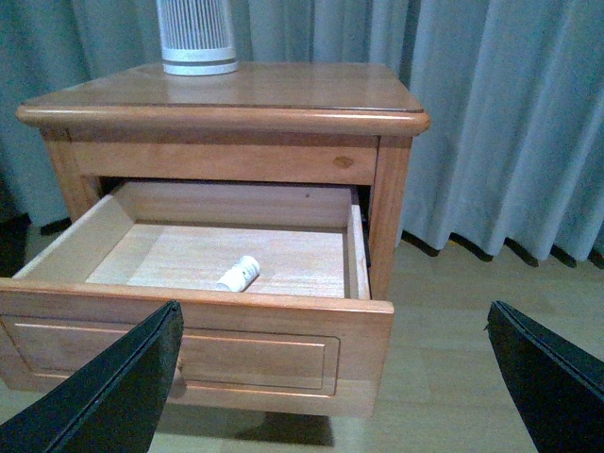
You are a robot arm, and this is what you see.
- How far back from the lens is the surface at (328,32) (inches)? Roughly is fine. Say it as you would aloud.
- thirty-one inches
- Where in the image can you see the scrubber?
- not found
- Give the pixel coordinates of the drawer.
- (274,326)
